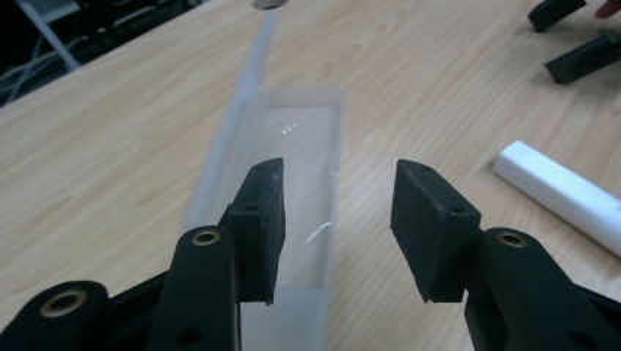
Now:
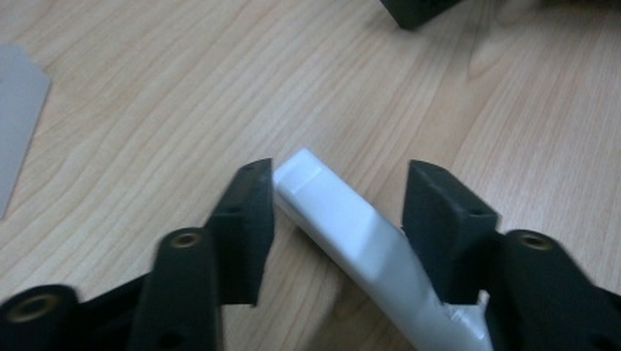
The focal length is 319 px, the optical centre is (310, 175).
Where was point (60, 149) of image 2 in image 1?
[358, 139]
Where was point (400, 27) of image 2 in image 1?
[556, 82]
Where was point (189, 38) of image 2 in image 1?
[416, 86]
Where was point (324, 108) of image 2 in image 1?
[512, 127]
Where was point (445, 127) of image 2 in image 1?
[600, 141]
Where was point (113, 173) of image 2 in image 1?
[391, 152]
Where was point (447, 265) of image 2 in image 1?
on the gripper
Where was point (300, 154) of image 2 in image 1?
[516, 143]
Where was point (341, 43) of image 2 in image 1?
[516, 91]
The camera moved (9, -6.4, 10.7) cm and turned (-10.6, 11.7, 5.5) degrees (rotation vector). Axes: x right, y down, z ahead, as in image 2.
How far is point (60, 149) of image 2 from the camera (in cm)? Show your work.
In image 1: (358, 139)
Lens distortion: small
Without the rotation = (358, 139) rotated by (10.6, -11.7, -5.5) degrees = (286, 76)
Parallax in x = 286 − 60 = 226 px
Pixels from centre = 286 − 310 = -24 px
Depth = (focal length × move right − pixels from centre × move ahead) ÷ parallax = (319 × 9 − (-24) × 10.7) ÷ 226 = (2871 − (-256.8)) ÷ 226 = 3127.8 ÷ 226 = 13.8 cm
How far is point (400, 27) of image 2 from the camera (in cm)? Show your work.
In image 1: (556, 82)
Lens distortion: small
Without the rotation = (556, 82) rotated by (10.6, -11.7, -5.5) degrees = (467, 10)
Parallax in x = 467 − 400 = 67 px
Pixels from centre = 467 − 310 = 157 px
Depth = (focal length × move right − pixels from centre × move ahead) ÷ parallax = (319 × 9 − 157 × 10.7) ÷ 67 = (2871 − 1679.9) ÷ 67 = 1191.1 ÷ 67 = 17.8 cm
